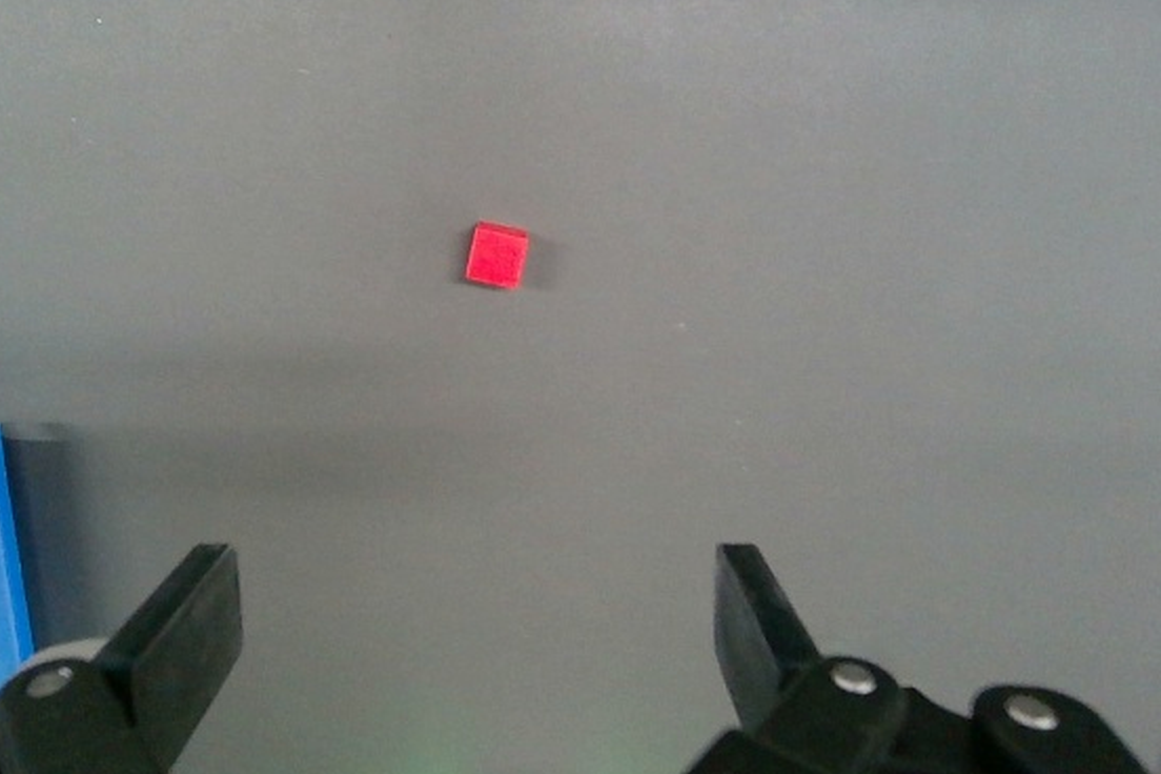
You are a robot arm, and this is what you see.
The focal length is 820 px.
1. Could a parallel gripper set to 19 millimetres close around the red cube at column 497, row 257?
no
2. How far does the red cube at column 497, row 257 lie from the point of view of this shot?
57.6 centimetres
